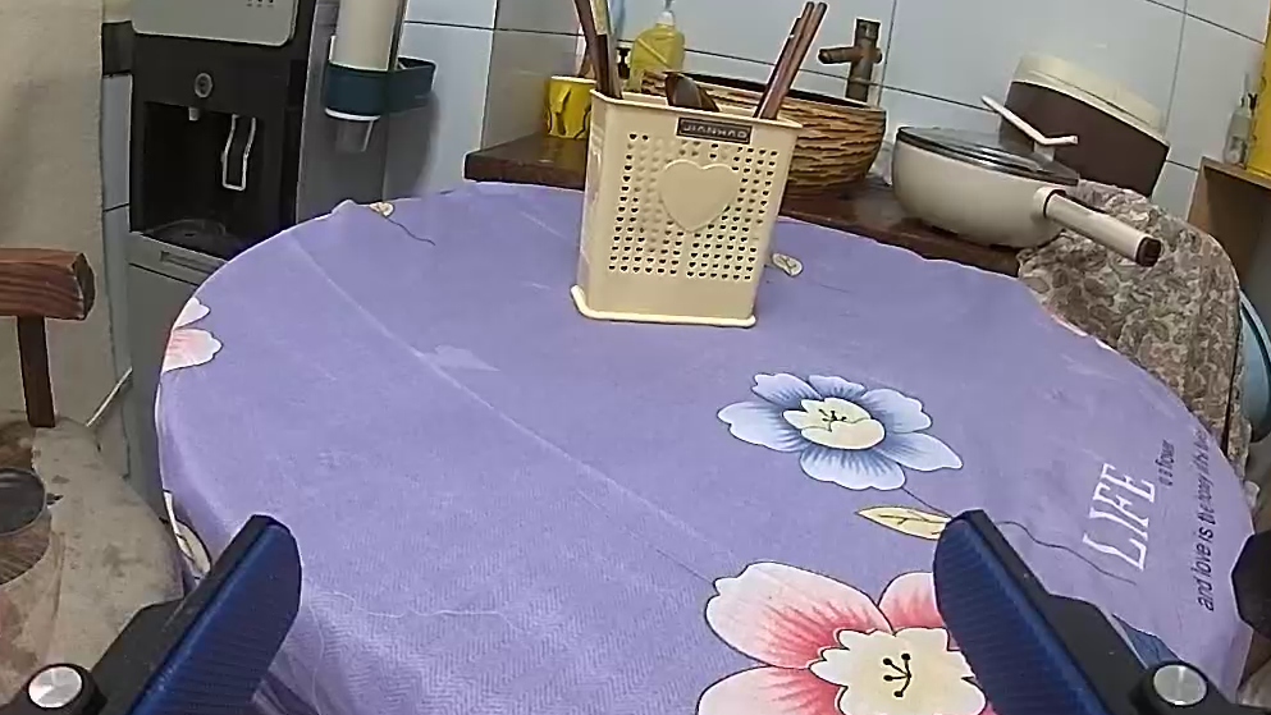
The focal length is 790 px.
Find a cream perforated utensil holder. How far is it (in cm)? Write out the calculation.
Pixel: (681, 189)
Edge pixels: (585, 204), (774, 224)
Size in pixels = sqrt((774 - 585)^2 + (224 - 204)^2) = 190 px
Real size: about 13.8 cm
Depth = focal length * real size / size in pixels = 790 * 13.8 / 190 = 57.4 cm
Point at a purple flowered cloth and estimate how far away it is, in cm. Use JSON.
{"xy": [617, 623], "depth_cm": 26.8}
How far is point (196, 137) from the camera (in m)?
1.012
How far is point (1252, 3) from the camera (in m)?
1.118
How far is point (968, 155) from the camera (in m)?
0.960
